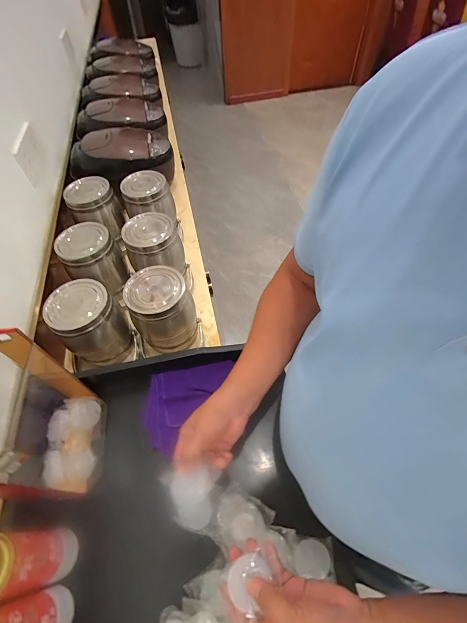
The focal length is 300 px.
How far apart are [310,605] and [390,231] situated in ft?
1.210

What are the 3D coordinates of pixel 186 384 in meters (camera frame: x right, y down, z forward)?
(-0.092, 0.142, 0.576)

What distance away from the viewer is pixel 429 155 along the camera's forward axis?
194mm

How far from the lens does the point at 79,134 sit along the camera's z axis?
110.3 centimetres

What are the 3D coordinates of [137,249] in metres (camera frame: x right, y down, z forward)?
(-0.228, -0.147, 0.702)

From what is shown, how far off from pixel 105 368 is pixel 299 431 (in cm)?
37.2

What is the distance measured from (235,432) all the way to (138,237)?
505mm

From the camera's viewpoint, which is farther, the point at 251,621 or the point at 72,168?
the point at 72,168

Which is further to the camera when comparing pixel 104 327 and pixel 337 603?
pixel 104 327

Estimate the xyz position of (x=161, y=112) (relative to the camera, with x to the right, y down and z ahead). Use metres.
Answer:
(-0.291, -0.803, 1.193)

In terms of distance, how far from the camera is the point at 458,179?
0.176 meters

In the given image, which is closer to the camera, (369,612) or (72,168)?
(369,612)

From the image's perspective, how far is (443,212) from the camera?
18.3cm

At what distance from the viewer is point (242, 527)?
43.7 centimetres

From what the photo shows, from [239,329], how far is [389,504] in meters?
1.476

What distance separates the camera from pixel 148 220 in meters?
0.760

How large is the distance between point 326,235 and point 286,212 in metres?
2.146

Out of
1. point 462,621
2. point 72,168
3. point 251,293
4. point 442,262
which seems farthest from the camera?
point 251,293

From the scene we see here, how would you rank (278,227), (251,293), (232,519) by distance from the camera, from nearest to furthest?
1. (232,519)
2. (251,293)
3. (278,227)

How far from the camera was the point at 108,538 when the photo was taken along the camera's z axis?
0.538 m

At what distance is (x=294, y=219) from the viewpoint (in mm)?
2206

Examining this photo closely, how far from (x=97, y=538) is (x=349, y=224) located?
65.6 cm

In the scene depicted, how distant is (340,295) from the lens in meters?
0.263
